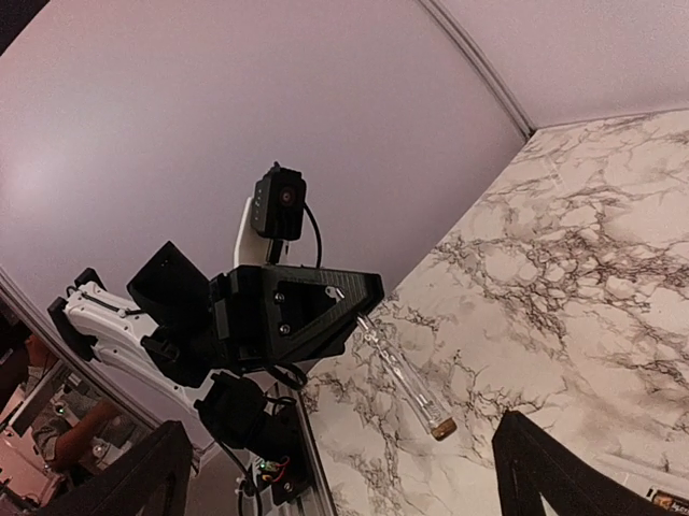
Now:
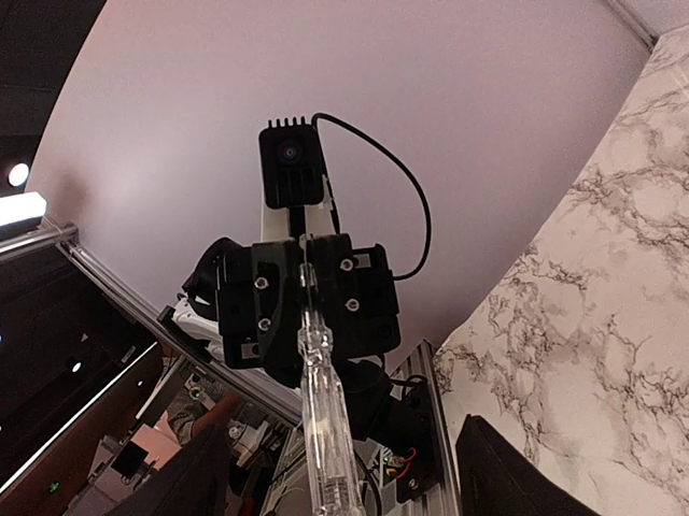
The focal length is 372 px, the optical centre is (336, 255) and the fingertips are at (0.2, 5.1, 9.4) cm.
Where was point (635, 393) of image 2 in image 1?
[475, 407]
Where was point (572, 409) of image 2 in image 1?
[423, 420]
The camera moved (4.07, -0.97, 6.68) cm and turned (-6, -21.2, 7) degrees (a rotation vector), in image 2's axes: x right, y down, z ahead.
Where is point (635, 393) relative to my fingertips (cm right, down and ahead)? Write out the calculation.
In image 1: (475, 407)
Lens distortion: too large to triangulate
Estimated depth: about 20.2 cm
Right of the camera: about 22.5 cm
Down from the camera: about 10.4 cm
From the fingertips = (right, down, depth) - fingertips = (22.5, 10.4, 20.2) - (0.2, 5.1, 9.4) = (22.3, 5.3, 10.8) cm
Would the fingertips close on that exact spot? no
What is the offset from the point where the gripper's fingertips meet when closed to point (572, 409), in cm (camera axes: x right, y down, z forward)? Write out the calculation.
In image 1: (423, 420)
Lens distortion: too large to triangulate
Estimated depth: about 25.4 cm
Right of the camera: about 20.1 cm
Down from the camera: about 13.1 cm
From the fingertips = (right, down, depth) - fingertips = (20.1, 13.1, 25.4) - (0.2, 5.1, 9.4) = (19.9, 8.0, 16.0) cm
Would the fingertips close on that exact spot? no
